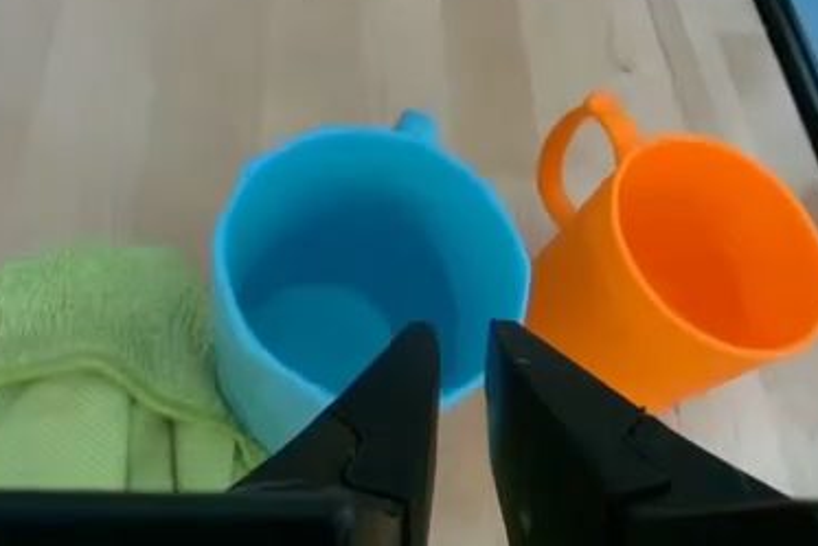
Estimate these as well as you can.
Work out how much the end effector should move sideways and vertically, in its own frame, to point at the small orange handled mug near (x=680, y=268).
right 10.8 cm, then down 6.2 cm

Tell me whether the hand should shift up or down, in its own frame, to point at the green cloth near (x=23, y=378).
down

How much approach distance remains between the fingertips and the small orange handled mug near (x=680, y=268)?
17.8 cm

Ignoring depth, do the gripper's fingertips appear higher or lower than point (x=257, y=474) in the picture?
higher

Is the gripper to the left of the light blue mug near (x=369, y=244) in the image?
nope

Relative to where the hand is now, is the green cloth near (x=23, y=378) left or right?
left

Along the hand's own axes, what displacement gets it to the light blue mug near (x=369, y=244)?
left 2.1 cm, then down 3.9 cm, then forward 14.7 cm

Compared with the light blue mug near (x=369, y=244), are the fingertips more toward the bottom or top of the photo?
bottom

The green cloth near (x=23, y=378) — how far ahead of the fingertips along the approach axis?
9.6 cm

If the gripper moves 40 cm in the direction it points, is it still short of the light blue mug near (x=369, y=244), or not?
nope

